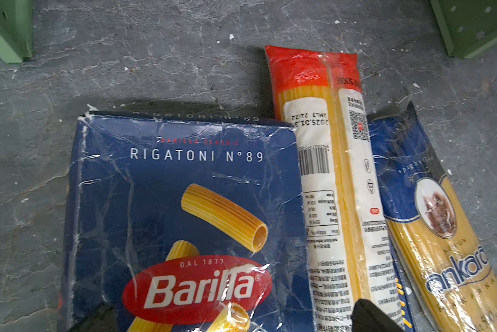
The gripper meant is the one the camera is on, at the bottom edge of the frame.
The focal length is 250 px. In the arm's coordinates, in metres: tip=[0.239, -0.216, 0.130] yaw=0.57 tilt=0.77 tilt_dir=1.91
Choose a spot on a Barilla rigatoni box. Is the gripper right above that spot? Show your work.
Barilla rigatoni box: at (187, 246)
Spot straight below the gripper: (210, 296)
Offset right in the picture ≈ -0.015 m
Offset up in the picture ≈ 0.028 m
Picture right, in the arm's axes = (cos(yaw), sin(yaw)) = (cos(0.57), sin(0.57)) = (0.842, 0.540)
Picture up, in the arm's axes = (-sin(yaw), cos(yaw)) = (-0.540, 0.842)
Move = offset right · picture right + offset up · picture up = -0.015 · (0.842, 0.540) + 0.028 · (-0.540, 0.842) = (-0.028, 0.015) m
New position = tip + move = (0.239, -0.216) + (-0.028, 0.015) = (0.211, -0.201) m
Distance to move = √((-0.028)² + 0.015²) = 0.032 m
Lined up (within 0.02 m)? 0.032 ≥ 0.02, so no
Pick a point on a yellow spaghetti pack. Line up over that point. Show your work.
Yellow spaghetti pack: at (464, 300)
Spot straight below the gripper: (210, 296)
Offset right in the picture ≈ 0.241 m
Offset up in the picture ≈ -0.017 m
Picture right, in the arm's axes = (cos(yaw), sin(yaw)) = (cos(0.57), sin(0.57)) = (0.842, 0.540)
Picture up, in the arm's axes = (-sin(yaw), cos(yaw)) = (-0.540, 0.842)
Move = offset right · picture right + offset up · picture up = 0.241 · (0.842, 0.540) + (-0.017) · (-0.540, 0.842) = (0.212, 0.116) m
New position = tip + move = (0.239, -0.216) + (0.212, 0.116) = (0.451, -0.100) m
Distance to move = √(0.212² + 0.116²) = 0.242 m
Lined up already (within 0.02 m)? 0.242 ≥ 0.02, so no
